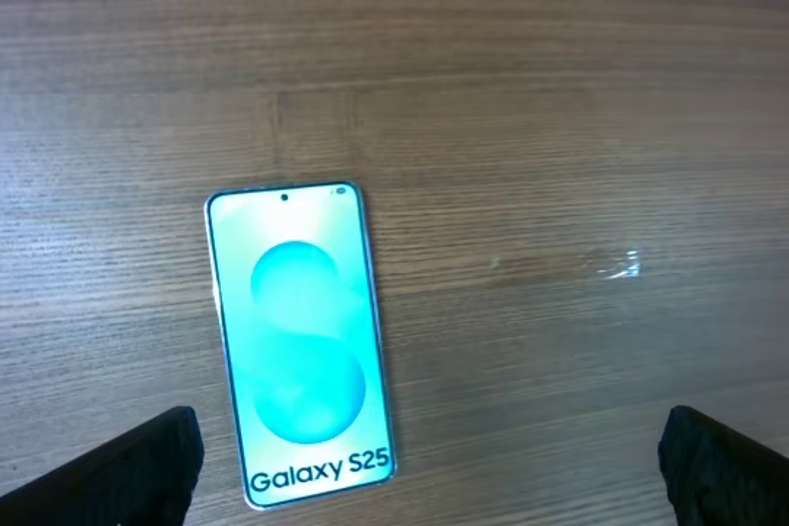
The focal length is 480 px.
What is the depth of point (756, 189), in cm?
29.2
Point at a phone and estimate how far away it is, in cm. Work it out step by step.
Location: (285, 233)
Edges: (281, 187), (319, 494)
Span in the image = √((319 − 281)² + (494 − 187)²) = 309 px
Actual span ≈ 14.5 cm
Distance from the camera = focal length × actual span ÷ span in the image = 480 × 14.5 ÷ 309 = 22.5 cm
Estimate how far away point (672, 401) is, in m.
0.276
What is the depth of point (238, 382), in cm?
21.5
